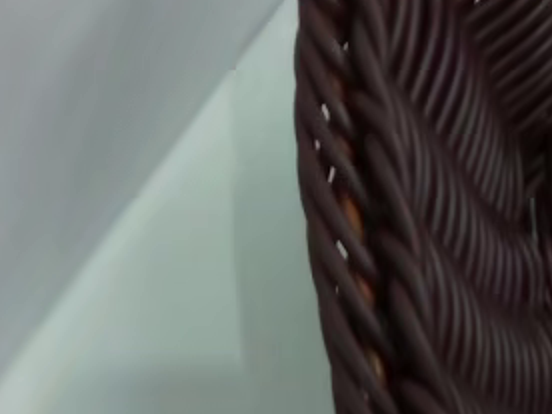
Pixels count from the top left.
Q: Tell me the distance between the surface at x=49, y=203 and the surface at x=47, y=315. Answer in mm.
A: approx 33 millimetres
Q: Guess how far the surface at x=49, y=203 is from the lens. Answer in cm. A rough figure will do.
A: 31 centimetres from the camera.
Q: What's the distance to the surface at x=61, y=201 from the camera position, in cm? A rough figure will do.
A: The surface at x=61, y=201 sits about 31 centimetres away.
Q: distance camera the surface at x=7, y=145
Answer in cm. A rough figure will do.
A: Close to 29 centimetres.
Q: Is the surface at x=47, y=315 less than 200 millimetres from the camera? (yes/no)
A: No.
